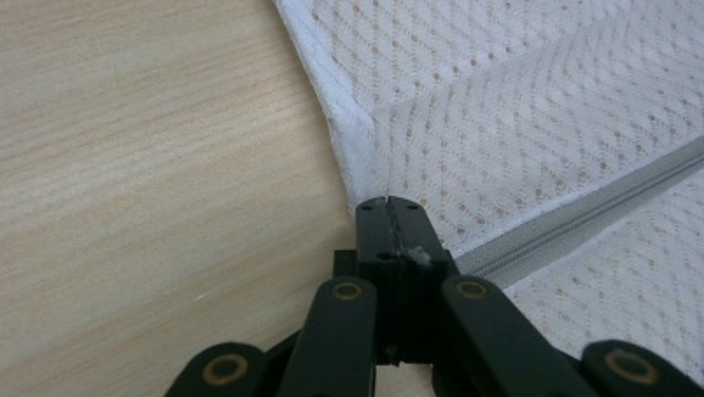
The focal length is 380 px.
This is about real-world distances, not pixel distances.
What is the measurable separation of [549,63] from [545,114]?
0.020 m

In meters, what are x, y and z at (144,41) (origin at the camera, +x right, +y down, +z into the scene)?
(-0.056, -0.043, 0.104)

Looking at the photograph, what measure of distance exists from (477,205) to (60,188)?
0.385ft

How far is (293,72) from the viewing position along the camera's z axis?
114 millimetres

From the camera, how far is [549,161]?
0.134m

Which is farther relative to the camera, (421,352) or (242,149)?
(242,149)

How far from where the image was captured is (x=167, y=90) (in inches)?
4.09

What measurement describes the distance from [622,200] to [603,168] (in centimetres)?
1.5

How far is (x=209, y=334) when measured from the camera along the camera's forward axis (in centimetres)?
10.0

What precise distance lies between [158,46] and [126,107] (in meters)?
0.019

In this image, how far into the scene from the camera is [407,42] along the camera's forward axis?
0.405 feet

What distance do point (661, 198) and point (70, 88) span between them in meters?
0.206

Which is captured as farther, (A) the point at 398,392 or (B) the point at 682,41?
(B) the point at 682,41

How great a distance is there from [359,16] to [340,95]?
0.027 metres

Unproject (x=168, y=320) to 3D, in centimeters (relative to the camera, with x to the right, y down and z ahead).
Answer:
(-4.7, 3.2, 9.8)

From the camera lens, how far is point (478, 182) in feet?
0.414

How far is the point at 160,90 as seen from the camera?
0.103 m

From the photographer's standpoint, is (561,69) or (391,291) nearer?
(391,291)

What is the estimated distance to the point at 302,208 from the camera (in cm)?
11.0

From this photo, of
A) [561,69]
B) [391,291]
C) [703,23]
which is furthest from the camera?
[703,23]

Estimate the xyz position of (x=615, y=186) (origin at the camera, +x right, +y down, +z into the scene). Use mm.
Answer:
(101, -5, 143)

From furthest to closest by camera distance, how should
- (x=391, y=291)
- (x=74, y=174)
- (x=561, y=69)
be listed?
(x=561, y=69)
(x=74, y=174)
(x=391, y=291)

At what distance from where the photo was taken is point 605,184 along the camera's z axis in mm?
142
